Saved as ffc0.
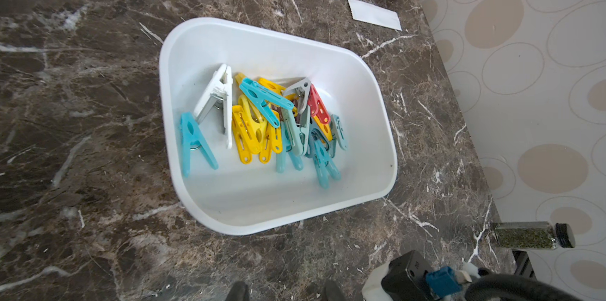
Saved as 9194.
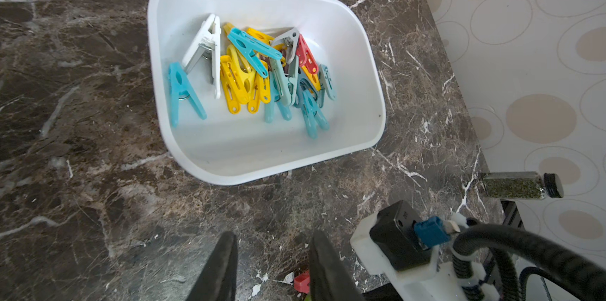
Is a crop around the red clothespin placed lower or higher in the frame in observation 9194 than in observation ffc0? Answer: higher
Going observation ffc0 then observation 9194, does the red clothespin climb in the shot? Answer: yes
